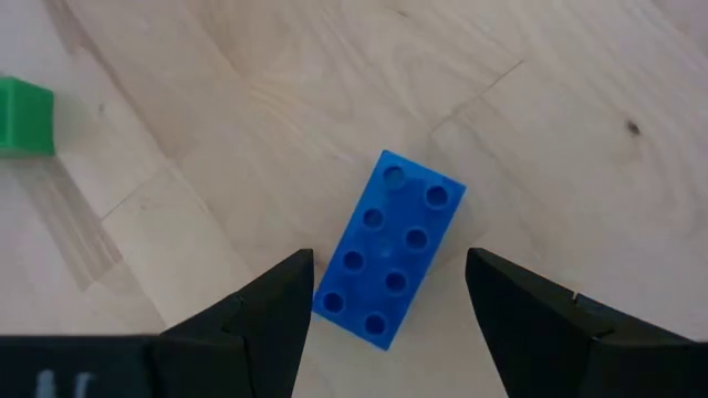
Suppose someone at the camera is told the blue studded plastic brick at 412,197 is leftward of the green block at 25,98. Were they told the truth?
No
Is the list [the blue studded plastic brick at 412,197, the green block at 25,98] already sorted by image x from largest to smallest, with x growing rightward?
Yes
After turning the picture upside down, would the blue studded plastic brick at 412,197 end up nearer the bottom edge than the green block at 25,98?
No
